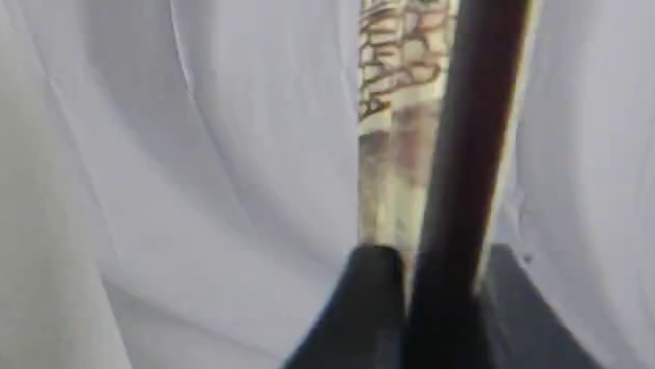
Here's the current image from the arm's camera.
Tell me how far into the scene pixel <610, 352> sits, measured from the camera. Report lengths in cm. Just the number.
214.0

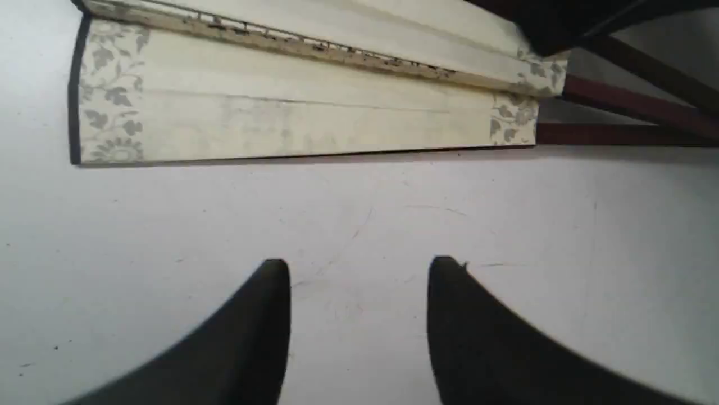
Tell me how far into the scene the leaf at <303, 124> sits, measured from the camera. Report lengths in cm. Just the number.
22.0

